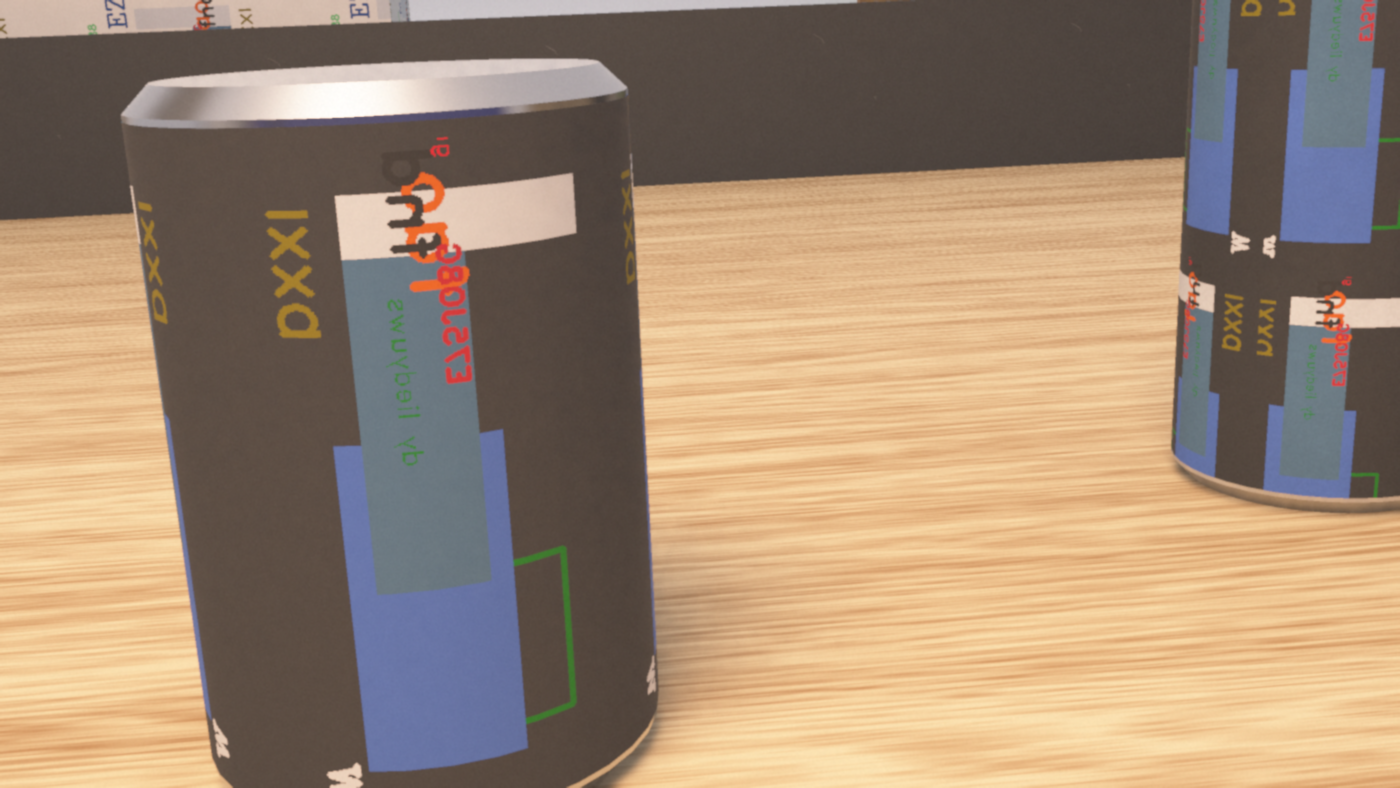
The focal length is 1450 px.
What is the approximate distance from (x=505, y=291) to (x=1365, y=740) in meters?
0.154

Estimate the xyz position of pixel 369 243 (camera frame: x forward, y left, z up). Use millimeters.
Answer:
(188, 43, 19)

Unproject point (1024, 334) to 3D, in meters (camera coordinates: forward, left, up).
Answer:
(0.511, -0.114, 0.021)

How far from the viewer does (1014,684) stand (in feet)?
0.838

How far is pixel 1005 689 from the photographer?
0.254 m

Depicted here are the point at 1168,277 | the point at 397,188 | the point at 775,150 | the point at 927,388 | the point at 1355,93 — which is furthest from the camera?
the point at 775,150

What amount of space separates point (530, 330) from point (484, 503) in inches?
0.98

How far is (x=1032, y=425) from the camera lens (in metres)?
0.405

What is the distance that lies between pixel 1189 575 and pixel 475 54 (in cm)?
72.2

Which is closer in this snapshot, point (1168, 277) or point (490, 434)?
point (490, 434)

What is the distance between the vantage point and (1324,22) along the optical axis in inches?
11.86

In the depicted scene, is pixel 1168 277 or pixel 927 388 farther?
pixel 1168 277

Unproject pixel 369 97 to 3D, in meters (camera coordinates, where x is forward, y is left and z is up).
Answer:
(0.185, 0.042, 0.038)

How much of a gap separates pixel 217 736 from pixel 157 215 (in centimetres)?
8.1

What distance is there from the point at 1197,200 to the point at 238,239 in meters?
0.230

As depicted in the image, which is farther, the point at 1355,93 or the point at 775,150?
the point at 775,150

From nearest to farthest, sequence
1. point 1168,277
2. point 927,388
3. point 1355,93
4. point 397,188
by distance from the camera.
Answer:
point 397,188, point 1355,93, point 927,388, point 1168,277

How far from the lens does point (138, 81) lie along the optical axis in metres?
0.910

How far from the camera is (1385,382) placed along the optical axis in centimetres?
31.7

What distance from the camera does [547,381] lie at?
0.664ft

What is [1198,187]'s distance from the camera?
33.5 cm

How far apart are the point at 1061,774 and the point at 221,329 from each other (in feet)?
0.465

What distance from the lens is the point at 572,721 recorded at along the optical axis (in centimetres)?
21.6
